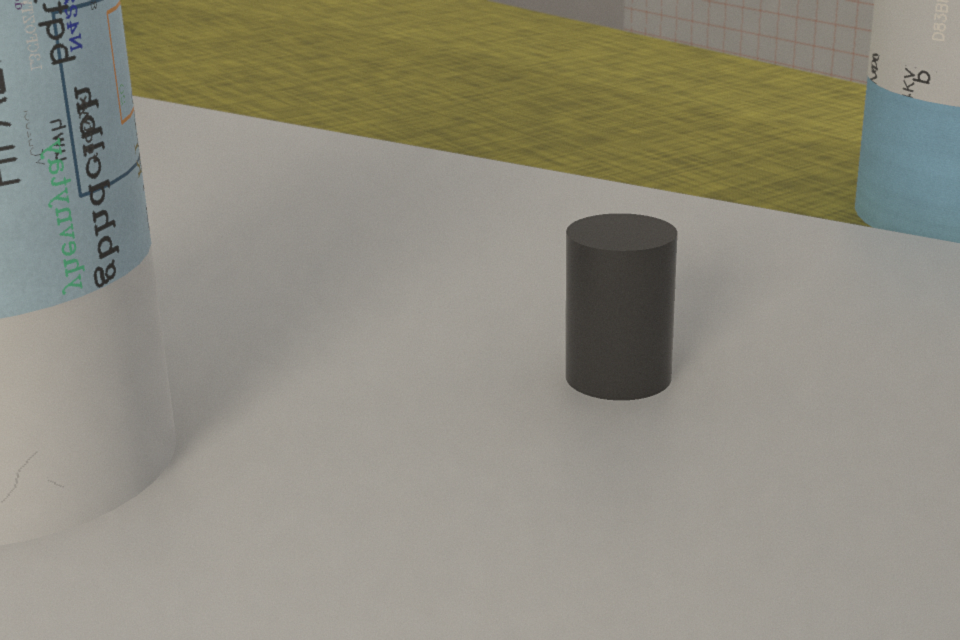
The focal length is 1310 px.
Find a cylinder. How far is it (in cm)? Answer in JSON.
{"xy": [620, 305], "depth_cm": 25.2}
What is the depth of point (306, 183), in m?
0.397
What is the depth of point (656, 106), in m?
0.505
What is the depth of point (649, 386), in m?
0.261
